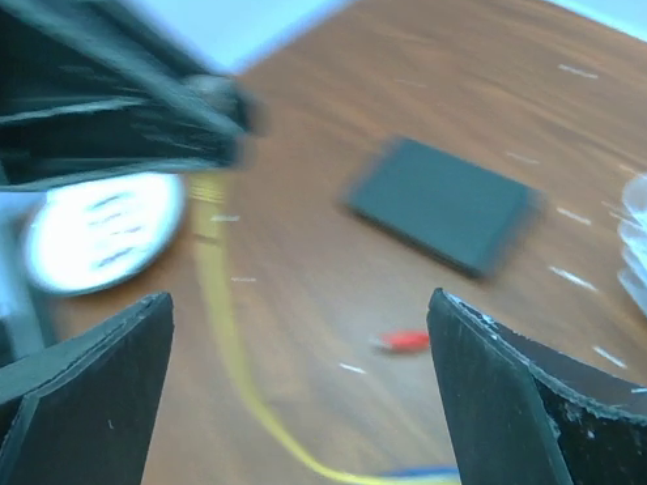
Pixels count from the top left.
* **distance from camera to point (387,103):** 624 millimetres.
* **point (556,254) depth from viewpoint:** 466 millimetres.
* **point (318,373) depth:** 460 millimetres.
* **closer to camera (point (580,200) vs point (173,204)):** Point (580,200).
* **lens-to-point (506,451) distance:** 94 millimetres.
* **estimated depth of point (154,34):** 158 millimetres.
